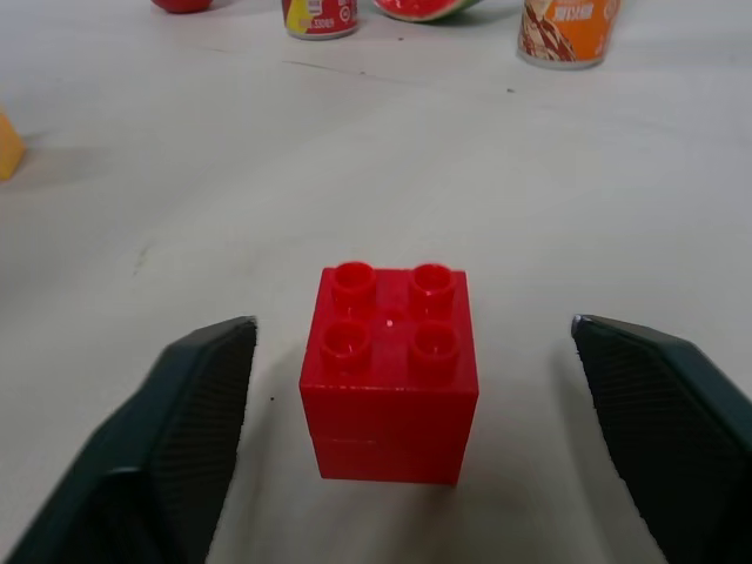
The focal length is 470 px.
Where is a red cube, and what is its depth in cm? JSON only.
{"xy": [391, 369], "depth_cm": 8.3}
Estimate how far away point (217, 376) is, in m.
0.076
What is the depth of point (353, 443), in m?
0.092
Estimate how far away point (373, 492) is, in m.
0.099
